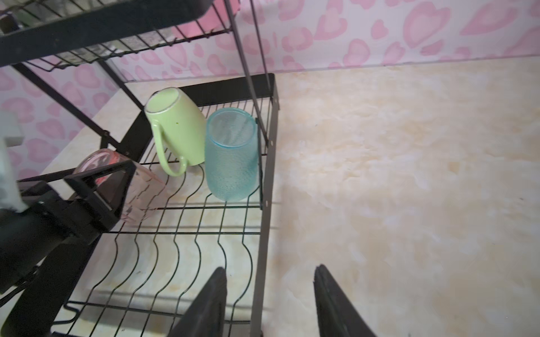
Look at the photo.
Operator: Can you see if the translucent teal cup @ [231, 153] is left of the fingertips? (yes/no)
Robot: Yes
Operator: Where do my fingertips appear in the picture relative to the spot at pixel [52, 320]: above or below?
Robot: The fingertips appear above the spot at pixel [52, 320] in the picture.
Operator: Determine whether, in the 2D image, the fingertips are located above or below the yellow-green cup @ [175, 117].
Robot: In the 2D image, the fingertips are below the yellow-green cup @ [175, 117].
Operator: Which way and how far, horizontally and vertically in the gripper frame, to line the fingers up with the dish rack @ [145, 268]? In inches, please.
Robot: In the gripper's frame, pointing the fingers straight at the dish rack @ [145, 268] calls for a shift of 7.2 inches left and 6.5 inches down.
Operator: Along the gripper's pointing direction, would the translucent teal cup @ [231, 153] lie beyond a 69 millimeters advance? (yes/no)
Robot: Yes
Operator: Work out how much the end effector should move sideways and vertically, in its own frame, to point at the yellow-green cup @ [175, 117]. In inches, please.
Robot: The gripper should go 5.2 inches left and 1.1 inches up.
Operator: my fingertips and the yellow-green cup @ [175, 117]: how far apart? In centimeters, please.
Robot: The yellow-green cup @ [175, 117] is 25.4 centimeters away.
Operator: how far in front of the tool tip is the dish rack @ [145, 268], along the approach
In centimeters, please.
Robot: About 13.2 centimeters, forward only.
